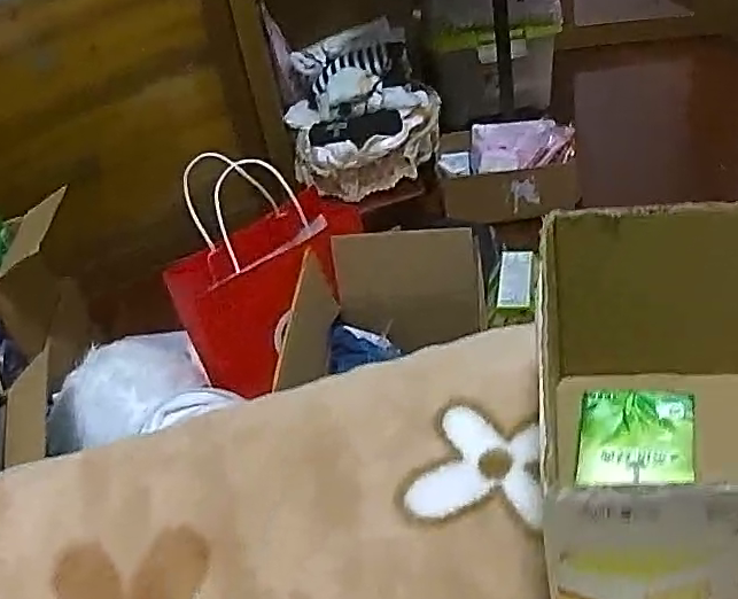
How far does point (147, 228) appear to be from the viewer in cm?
137.3

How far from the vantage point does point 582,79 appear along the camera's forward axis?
1.79 m

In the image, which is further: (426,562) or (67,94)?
(67,94)

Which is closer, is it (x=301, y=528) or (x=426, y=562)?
(x=426, y=562)

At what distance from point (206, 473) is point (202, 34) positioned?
100.8 cm

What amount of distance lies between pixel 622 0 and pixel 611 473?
6.416 ft

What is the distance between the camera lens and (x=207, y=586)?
1.046 feet

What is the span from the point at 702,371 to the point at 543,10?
125.5 centimetres

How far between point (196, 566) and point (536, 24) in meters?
1.37

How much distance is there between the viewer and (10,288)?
0.90 metres

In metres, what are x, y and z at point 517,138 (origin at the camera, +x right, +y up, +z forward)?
(0.257, 0.297, 1.248)

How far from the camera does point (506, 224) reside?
1.23m

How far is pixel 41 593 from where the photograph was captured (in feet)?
1.10

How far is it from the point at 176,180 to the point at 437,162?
502mm

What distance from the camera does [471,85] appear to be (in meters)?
1.42

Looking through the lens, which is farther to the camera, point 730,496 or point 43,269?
point 43,269

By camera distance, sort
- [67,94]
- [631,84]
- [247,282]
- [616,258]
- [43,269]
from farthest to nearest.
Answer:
1. [631,84]
2. [67,94]
3. [43,269]
4. [247,282]
5. [616,258]

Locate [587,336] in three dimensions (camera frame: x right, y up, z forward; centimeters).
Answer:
(10.8, -1.7, 34.0)

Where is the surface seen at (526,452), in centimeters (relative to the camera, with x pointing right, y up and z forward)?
(7.9, -7.7, 34.4)

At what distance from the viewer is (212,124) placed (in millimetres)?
1286

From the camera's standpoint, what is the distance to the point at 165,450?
1.285 feet

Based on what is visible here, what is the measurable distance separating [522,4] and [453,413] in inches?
48.34

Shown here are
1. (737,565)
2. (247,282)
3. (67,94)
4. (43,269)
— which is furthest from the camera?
(67,94)
